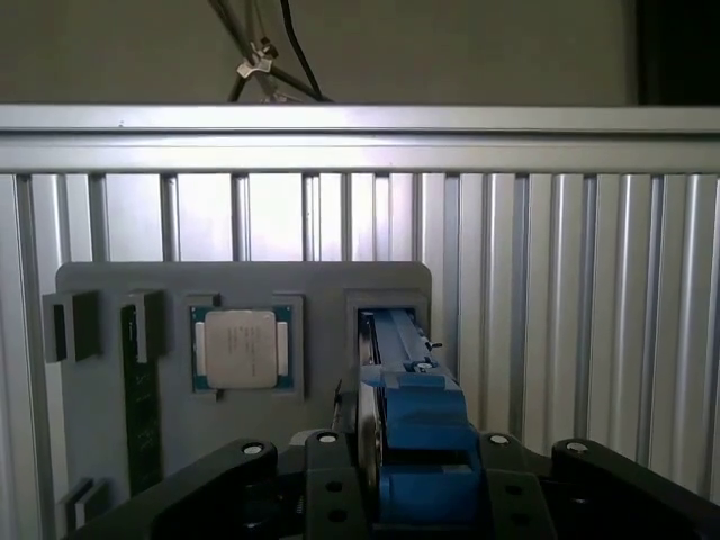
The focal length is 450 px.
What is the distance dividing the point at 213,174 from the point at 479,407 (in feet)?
0.671

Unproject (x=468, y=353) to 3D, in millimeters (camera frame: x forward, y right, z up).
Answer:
(261, 64, -45)

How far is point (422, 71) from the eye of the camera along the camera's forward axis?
41.73 inches

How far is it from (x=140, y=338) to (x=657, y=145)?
31.1 centimetres

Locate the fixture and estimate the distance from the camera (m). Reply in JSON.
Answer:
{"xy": [322, 287], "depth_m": 0.240}

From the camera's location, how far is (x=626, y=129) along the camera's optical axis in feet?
0.842

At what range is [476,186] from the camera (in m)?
0.258

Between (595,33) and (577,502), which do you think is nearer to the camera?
(577,502)

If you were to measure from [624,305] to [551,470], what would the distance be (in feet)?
0.626

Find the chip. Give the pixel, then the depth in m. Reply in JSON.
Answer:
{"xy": [240, 349], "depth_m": 0.234}

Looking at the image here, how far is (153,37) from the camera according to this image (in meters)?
1.038

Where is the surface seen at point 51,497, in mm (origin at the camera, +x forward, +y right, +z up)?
(252, -177, -127)

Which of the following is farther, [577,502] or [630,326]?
[630,326]

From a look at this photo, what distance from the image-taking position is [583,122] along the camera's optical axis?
25.5cm

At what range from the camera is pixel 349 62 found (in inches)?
41.46

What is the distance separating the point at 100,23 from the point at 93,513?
117.3 centimetres

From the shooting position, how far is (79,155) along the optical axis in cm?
24.6

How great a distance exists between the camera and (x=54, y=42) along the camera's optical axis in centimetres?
103.0

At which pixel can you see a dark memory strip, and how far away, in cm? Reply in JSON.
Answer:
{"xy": [132, 394], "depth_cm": 23.6}

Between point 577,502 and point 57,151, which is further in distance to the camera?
point 57,151
